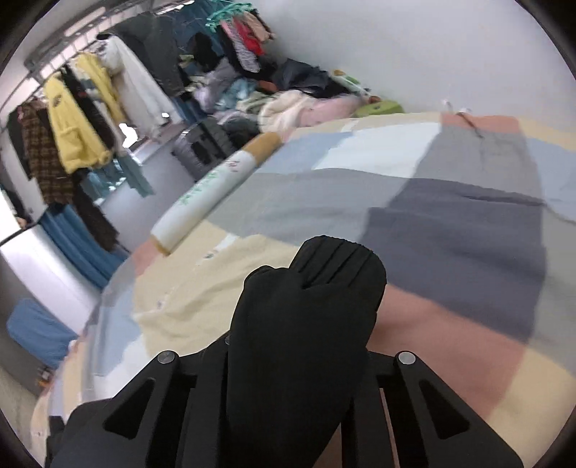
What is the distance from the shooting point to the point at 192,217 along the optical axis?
0.457 metres

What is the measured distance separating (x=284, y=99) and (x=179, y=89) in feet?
2.191

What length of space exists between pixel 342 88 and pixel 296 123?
418mm

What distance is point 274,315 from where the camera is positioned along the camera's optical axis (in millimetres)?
74

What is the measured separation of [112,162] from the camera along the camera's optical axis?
1.012m

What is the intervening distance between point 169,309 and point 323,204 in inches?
10.35

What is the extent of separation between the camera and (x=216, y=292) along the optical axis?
0.861ft

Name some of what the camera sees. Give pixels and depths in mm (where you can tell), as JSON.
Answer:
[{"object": "long white bolster", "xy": [216, 180], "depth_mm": 492}, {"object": "cuff", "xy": [324, 288]}, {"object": "patchwork bedspread", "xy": [450, 216], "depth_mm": 166}]

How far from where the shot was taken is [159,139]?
1.064 meters

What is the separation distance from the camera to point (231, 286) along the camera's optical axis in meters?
0.257

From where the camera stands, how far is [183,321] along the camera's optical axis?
24.9 cm

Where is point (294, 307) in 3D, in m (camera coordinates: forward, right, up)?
(0.076, 0.003, -0.024)

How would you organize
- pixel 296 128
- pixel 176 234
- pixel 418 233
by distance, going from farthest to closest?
pixel 296 128
pixel 176 234
pixel 418 233

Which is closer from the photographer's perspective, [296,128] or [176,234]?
[176,234]

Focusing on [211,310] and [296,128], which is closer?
[211,310]

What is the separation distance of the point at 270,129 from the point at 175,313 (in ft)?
4.349

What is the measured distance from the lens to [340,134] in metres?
0.435

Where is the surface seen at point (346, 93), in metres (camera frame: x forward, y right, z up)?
(1.142, 0.387, 0.927)
